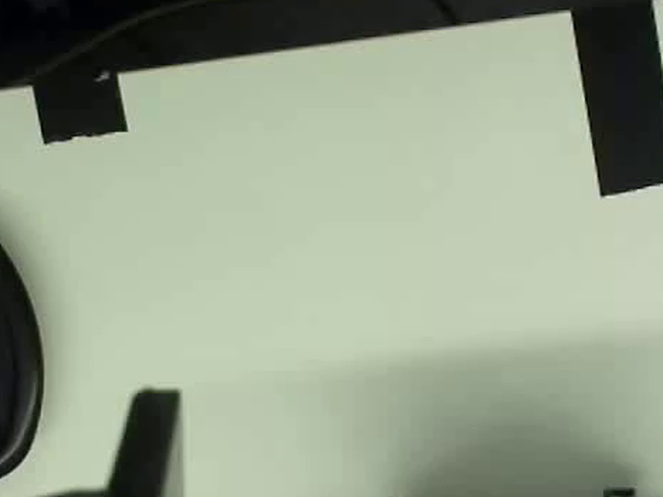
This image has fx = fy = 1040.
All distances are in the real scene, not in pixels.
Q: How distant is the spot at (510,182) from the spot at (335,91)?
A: 12.0 cm
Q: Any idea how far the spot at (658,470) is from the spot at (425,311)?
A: 18.0 cm
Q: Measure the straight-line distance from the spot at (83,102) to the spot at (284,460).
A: 24.8 cm
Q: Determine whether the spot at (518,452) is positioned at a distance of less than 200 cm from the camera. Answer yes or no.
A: yes
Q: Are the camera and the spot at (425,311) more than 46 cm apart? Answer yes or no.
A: yes
